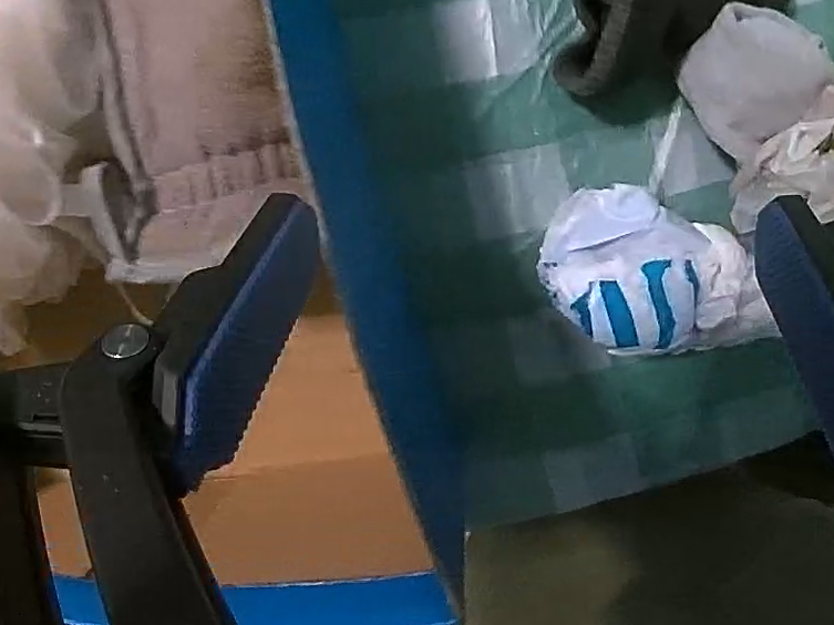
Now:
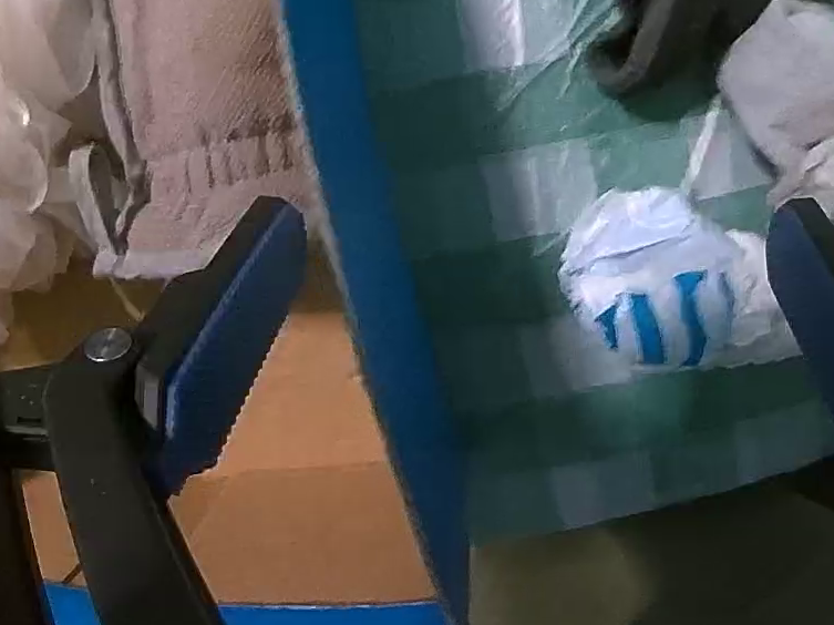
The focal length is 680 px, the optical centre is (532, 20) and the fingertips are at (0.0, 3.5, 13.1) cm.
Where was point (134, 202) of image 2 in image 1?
[142, 214]
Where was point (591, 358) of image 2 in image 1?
[573, 347]
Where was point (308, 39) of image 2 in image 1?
[298, 57]
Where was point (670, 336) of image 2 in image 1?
[641, 320]
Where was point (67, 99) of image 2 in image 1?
[74, 120]
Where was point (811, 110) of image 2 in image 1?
[763, 107]
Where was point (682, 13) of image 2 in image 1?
[638, 23]
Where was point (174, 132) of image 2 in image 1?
[177, 148]
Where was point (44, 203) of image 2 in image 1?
[57, 217]
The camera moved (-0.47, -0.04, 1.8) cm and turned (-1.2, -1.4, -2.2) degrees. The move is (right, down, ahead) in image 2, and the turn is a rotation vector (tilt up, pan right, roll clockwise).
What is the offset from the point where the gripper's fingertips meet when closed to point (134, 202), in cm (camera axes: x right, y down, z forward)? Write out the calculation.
Match in image 1: (142, 214)
Lens distortion: too large to triangulate
Depth by eye ≈ 15.8 cm
Right of the camera ≈ -10.9 cm
Down from the camera ≈ 5.0 cm
Offset = (right, down, depth) − fingertips = (-10.9, 5.0, 15.8) − (0.0, 3.5, 13.1) = (-10.9, 1.5, 2.7) cm
Would closing now pinch that exact spot? no
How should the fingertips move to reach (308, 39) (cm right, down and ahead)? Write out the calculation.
Match in image 1: (298, 57)
Lens distortion: small
Without the rotation = (298, 57) rotated by (1.2, 1.4, 2.2) degrees = (316, 34)
Shift in x = 316 − 308 = 8 px, too small to triangulate
Depth by eye ≈ 13.6 cm
Right of the camera ≈ -4.7 cm
Down from the camera ≈ 0.4 cm
Offset = (right, down, depth) − fingertips = (-4.7, 0.4, 13.6) − (0.0, 3.5, 13.1) = (-4.7, -3.1, 0.5) cm
Would closing now pinch that exact spot? no
